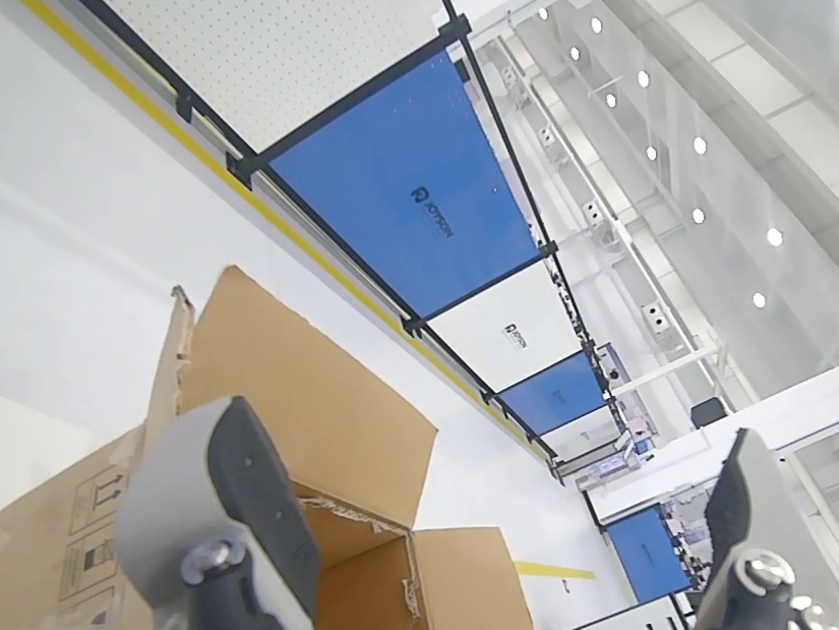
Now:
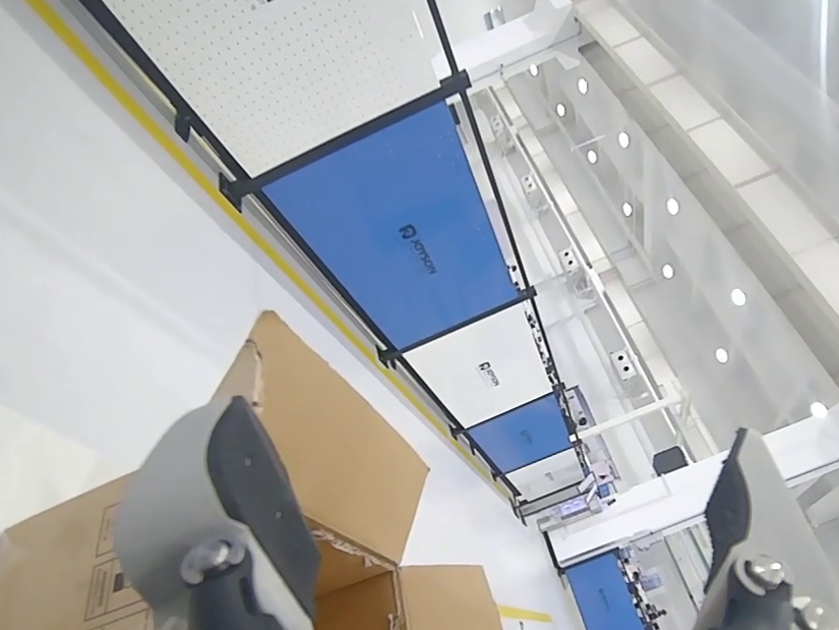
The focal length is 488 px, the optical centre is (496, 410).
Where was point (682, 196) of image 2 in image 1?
[710, 134]
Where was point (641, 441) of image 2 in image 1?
[677, 394]
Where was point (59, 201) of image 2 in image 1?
[67, 194]
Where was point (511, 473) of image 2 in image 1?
[545, 435]
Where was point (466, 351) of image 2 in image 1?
[490, 314]
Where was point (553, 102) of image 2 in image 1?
[566, 46]
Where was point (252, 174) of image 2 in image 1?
[258, 149]
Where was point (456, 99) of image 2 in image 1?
[460, 50]
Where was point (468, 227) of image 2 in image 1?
[482, 184]
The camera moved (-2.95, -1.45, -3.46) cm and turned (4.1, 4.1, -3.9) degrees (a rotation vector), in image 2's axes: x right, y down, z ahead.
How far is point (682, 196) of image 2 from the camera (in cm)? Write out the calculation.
In image 1: (710, 134)
Lens distortion: small
Without the rotation = (710, 134) rotated by (-4.1, -4.1, 3.9) degrees = (679, 198)
Disparity in x = 679 - 682 = -3 px, too small to triangulate
Depth by eye: about 751.9 cm
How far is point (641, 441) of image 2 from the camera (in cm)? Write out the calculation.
In image 1: (677, 394)
Lens distortion: small
Without the rotation = (677, 394) rotated by (-4.1, -4.1, 3.9) degrees = (638, 440)
Disparity in x = 638 - 641 = -3 px, too small to triangulate
Depth by eye: about 746.6 cm
